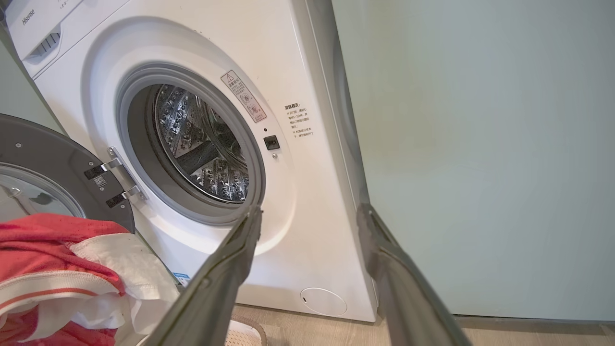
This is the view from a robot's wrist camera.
> Can you estimate how far point 220,96 is from point 439,224? Report lengths in cm.
Roughly 38.1 centimeters
> What's the depth of point 220,96 in this frame? Report lengths in cm.
Roughly 35.8 centimeters
> what's the real distance point 80,41 to point 309,58
Report lengths in cm.
Roughly 39.9 centimeters
